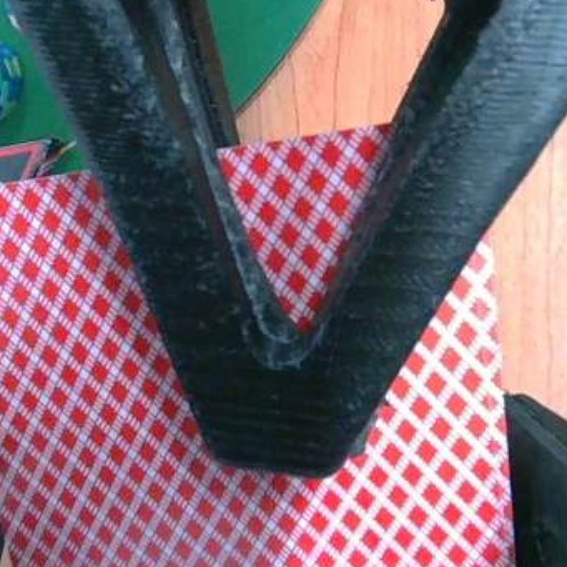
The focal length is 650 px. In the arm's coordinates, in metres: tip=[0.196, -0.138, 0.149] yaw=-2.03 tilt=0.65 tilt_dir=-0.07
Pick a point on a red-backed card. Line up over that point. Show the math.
Red-backed card: pixel (118, 507)
Spot straight below the gripper: (248, 438)
Error right in the image: about -0.013 m
Error up in the image: about -0.006 m
Image right, in the arm's axes = (cos(yaw), sin(yaw)) = (cos(-2.03), sin(-2.03)) = (-0.443, -0.896)
Image up, in the arm's axes = (-sin(yaw), cos(yaw)) = (0.896, -0.443)
Move = error right * image right + error up * image up = -0.013 * (-0.443, -0.896) + (-0.006) * (0.896, -0.443) = (0.000, 0.014) m
Target = tip + move = (0.196, -0.138) + (0.000, 0.014) = (0.196, -0.124) m
Distance to move = sqrt(0.000^2 + 0.014^2) = 0.014 m
Lined up before the move (within 0.02 m)? 0.014 < 0.02, so yes
